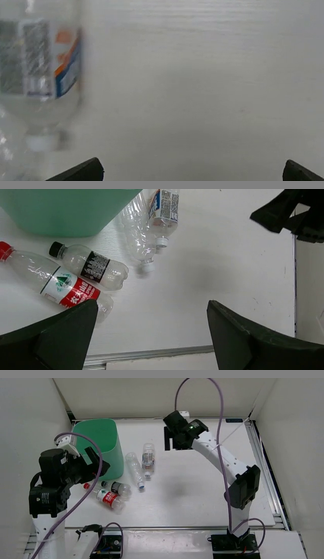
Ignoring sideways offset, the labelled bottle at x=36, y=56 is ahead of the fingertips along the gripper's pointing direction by 14.0 cm.
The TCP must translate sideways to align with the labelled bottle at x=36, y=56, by 14.5 cm left.
